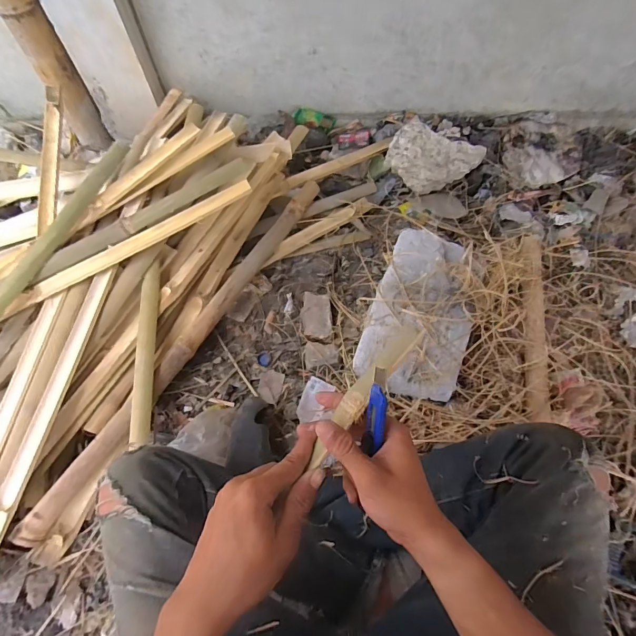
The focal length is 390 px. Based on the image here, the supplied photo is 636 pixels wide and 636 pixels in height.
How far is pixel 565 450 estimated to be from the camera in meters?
0.490

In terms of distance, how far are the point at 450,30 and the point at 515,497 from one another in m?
0.984

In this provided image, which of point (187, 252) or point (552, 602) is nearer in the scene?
point (552, 602)

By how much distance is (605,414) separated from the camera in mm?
743

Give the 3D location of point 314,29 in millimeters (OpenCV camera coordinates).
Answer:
(-8, -689, 923)

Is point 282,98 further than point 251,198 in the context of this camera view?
Yes

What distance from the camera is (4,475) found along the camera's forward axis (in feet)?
2.118

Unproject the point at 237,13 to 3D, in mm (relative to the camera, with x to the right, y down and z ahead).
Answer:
(-187, -707, 899)

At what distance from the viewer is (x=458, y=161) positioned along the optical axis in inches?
38.26

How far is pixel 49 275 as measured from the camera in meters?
0.762

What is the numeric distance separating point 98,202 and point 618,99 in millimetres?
1306

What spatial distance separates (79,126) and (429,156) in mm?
939

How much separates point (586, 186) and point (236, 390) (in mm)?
1039

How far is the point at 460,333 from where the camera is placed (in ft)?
2.434

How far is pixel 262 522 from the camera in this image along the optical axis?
304 mm

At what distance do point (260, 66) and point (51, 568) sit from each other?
1.164 metres

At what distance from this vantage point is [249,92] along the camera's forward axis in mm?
1048

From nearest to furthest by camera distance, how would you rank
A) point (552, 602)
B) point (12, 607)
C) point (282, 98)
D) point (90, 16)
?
1. point (552, 602)
2. point (12, 607)
3. point (90, 16)
4. point (282, 98)

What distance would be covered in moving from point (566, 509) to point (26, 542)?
0.796 m

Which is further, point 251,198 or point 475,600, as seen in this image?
point 251,198

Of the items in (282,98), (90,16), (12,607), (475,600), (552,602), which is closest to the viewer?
(475,600)

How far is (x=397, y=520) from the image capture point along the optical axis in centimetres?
32.8

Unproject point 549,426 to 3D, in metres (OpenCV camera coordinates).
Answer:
(0.310, 0.145, 0.518)
